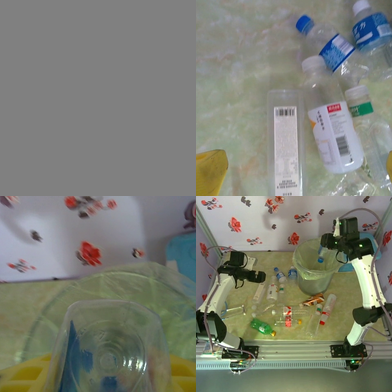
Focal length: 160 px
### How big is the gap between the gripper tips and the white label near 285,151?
14 cm.

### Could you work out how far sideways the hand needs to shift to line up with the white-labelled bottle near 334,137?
Right 4 cm.

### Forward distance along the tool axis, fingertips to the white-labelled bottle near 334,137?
11 cm.

